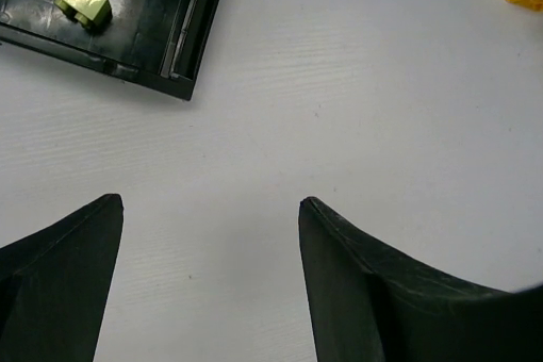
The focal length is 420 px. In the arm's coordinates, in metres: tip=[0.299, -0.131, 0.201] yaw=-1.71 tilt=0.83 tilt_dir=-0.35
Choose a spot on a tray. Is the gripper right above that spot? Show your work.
Tray: pixel (194, 32)
Where the gripper would land: (164, 159)
Offset right in the image: about 0.018 m
Offset up in the image: about 0.090 m
Image right, in the arm's axes = (cos(yaw), sin(yaw)) = (cos(-1.71), sin(-1.71)) = (-0.139, -0.990)
Image up, in the arm's axes = (-sin(yaw), cos(yaw)) = (0.990, -0.139)
Move = offset right * image right + offset up * image up = 0.018 * (-0.139, -0.990) + 0.090 * (0.990, -0.139) = (0.087, -0.030) m
Goal = tip + move = (0.299, -0.131) + (0.087, -0.030) = (0.386, -0.161) m
Distance to move = sqrt(0.087^2 + (-0.030)^2) = 0.092 m
Lined up (within 0.02 m)? 0.092 >= 0.02, so no
